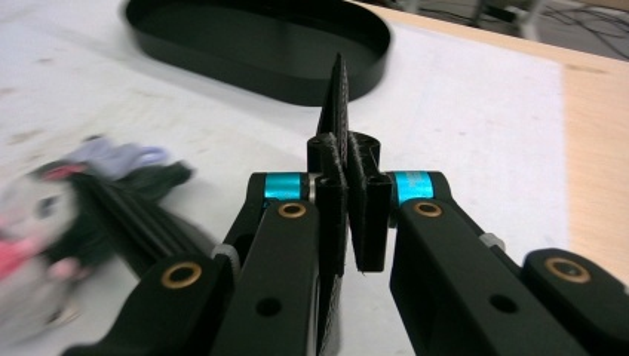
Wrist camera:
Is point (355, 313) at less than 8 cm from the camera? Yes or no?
No.
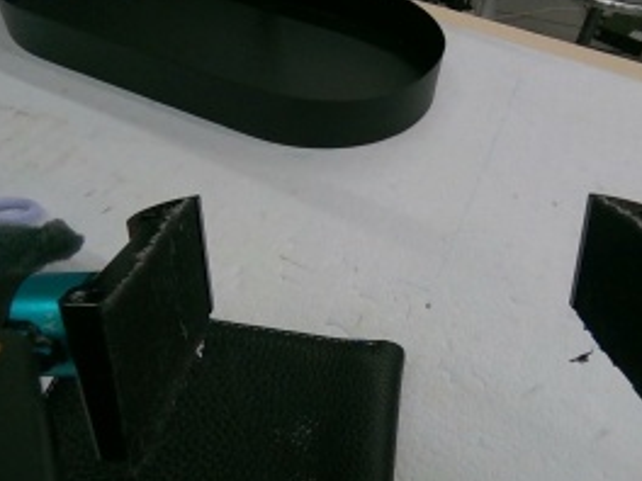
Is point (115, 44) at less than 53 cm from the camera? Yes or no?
Yes.
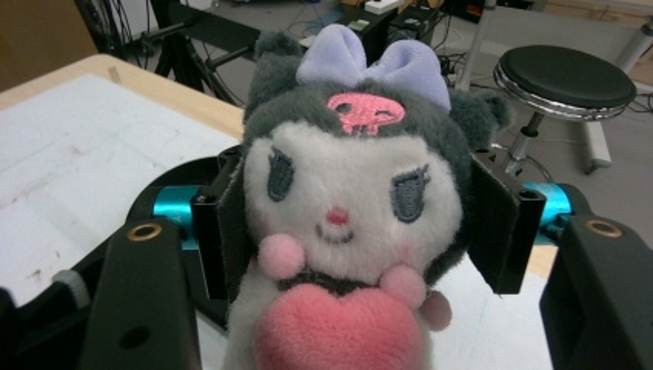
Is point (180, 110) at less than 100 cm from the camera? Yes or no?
Yes.
